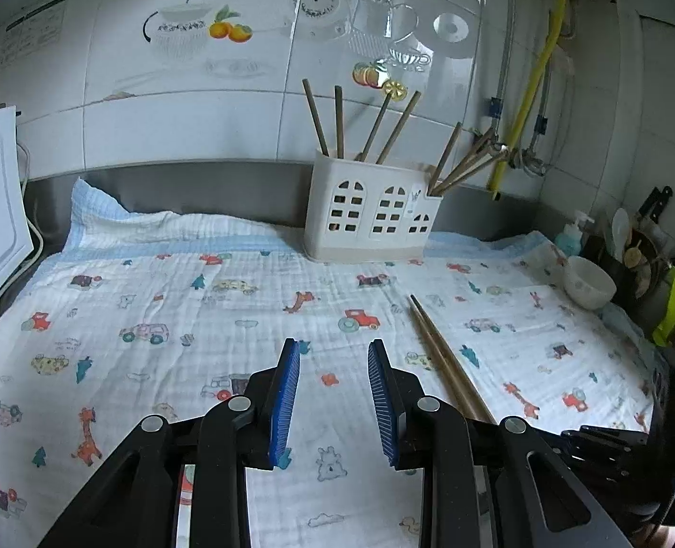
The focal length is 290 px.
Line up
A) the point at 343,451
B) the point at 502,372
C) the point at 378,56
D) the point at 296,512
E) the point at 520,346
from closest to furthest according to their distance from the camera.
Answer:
the point at 296,512 → the point at 343,451 → the point at 502,372 → the point at 520,346 → the point at 378,56

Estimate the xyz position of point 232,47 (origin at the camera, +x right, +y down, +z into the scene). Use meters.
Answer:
(-0.147, -0.321, 0.305)

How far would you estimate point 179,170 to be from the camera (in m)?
0.367

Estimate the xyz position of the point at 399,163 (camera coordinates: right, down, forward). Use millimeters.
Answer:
(93, -166, 412)

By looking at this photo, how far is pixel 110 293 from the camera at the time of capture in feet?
0.862

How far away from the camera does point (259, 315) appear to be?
0.286 meters

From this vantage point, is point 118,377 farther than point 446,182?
No

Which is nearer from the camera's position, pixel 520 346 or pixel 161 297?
pixel 161 297

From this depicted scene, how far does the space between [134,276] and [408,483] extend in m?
0.358

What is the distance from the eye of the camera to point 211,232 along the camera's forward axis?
15.33 inches

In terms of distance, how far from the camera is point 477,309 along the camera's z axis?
1.180 ft

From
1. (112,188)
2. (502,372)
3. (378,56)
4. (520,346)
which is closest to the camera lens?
(502,372)

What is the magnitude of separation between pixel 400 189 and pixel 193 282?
0.924 feet

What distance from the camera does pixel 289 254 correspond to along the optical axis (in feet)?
1.325

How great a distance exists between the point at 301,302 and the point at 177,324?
134 mm

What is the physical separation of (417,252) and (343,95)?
0.894 feet

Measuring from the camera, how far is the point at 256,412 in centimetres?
7.6

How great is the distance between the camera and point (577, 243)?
476 millimetres

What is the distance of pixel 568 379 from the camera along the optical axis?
25.6 cm

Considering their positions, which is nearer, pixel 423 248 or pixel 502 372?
pixel 502 372

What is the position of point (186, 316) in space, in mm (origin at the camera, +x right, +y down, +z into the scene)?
(-150, 42, 264)

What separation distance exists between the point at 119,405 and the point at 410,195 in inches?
15.75

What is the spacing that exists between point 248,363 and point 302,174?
30.2cm
